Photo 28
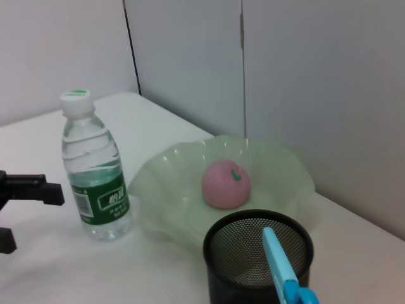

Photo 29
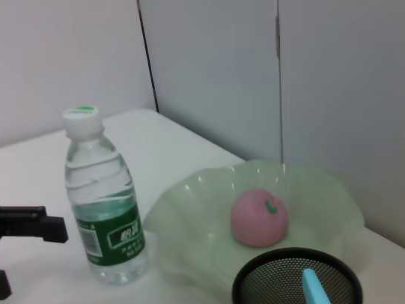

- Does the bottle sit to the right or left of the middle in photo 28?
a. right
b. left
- b.
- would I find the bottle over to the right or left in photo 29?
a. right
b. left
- b.
